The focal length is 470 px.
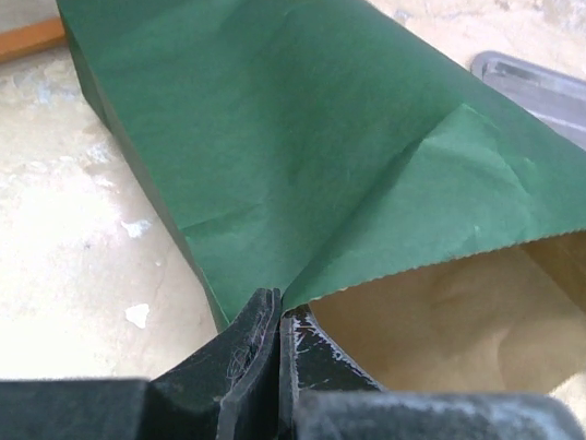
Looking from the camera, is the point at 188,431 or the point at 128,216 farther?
the point at 128,216

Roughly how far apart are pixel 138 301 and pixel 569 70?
0.58 m

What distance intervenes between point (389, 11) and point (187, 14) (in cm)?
31.5

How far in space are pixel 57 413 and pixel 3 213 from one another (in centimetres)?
38.2

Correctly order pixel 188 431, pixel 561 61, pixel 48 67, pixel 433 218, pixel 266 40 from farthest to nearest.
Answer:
1. pixel 561 61
2. pixel 48 67
3. pixel 266 40
4. pixel 433 218
5. pixel 188 431

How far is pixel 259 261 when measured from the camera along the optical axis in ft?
0.65

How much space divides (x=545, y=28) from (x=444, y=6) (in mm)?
150

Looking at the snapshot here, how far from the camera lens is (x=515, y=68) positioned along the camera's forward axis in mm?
552

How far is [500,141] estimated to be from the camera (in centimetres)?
14.6

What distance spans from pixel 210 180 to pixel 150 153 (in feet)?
0.15

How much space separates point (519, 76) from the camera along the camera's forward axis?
557 millimetres

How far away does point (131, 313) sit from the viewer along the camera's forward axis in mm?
353

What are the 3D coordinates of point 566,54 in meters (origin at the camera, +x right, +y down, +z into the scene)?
(0.357, -0.216, 0.598)

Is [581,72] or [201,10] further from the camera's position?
[581,72]

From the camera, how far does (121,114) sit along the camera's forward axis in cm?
27.8

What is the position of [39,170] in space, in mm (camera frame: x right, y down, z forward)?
(-200, -39, 375)

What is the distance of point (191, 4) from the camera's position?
12.10 inches

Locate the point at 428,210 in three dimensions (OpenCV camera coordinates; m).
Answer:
(0.038, -0.003, 0.130)

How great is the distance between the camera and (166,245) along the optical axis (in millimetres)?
378

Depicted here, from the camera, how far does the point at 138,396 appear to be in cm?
3.3

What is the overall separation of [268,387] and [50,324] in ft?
1.01

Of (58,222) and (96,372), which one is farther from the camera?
(58,222)

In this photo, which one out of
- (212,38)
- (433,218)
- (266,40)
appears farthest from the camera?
(212,38)
